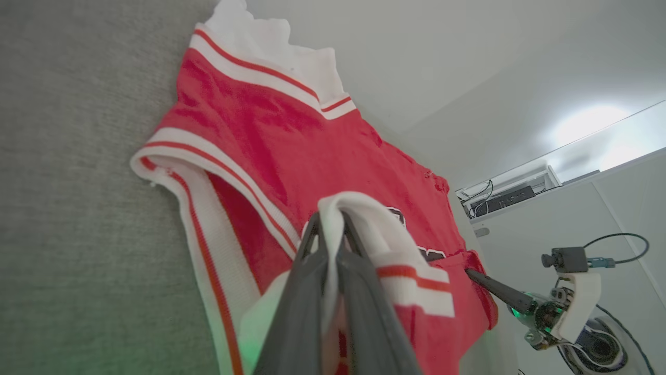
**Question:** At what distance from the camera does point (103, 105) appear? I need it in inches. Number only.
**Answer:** 4.6

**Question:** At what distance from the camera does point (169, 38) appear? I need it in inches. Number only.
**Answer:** 6.6

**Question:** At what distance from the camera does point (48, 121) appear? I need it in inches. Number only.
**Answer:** 3.9

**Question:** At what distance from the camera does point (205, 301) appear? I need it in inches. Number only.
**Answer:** 4.3

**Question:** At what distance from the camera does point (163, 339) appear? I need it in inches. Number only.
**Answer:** 3.7

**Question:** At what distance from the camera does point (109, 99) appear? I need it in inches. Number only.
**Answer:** 4.7

